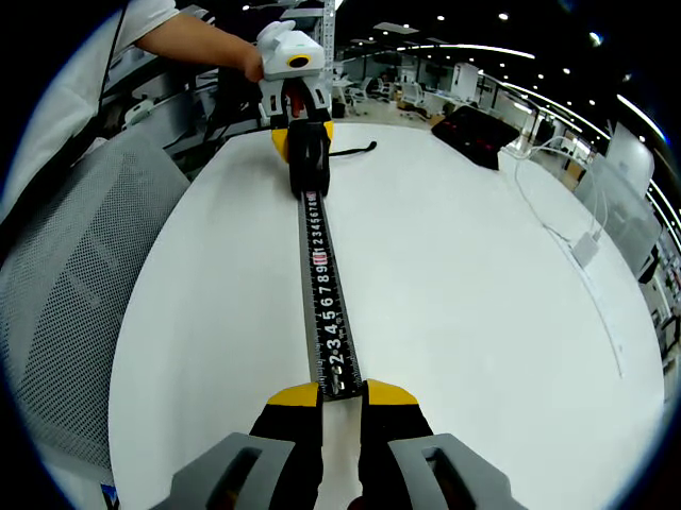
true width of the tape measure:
28 mm
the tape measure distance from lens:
121 mm
